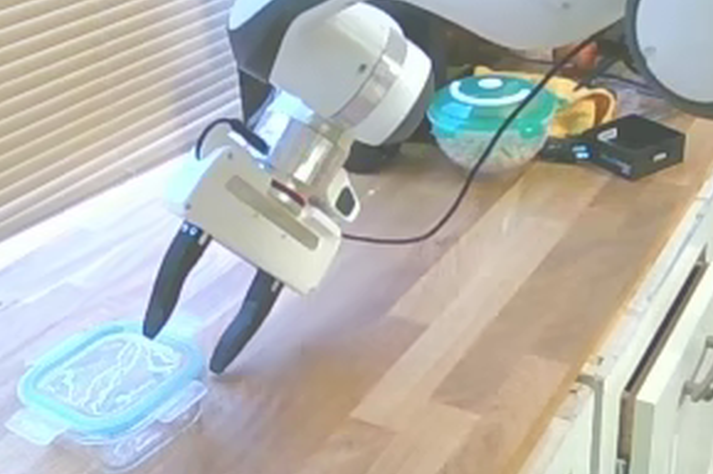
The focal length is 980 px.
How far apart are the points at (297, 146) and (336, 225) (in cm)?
10.5
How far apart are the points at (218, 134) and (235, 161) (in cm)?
2.7
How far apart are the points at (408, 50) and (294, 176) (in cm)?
15.0
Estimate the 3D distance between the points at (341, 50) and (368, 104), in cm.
5.0
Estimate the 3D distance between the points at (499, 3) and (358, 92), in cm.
18.4
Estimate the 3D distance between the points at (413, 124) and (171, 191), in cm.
20.6
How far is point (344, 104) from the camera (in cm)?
78.3
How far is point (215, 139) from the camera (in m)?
0.818
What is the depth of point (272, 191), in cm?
85.6
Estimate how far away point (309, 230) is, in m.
0.912
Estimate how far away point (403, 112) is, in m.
0.790
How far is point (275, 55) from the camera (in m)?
0.754
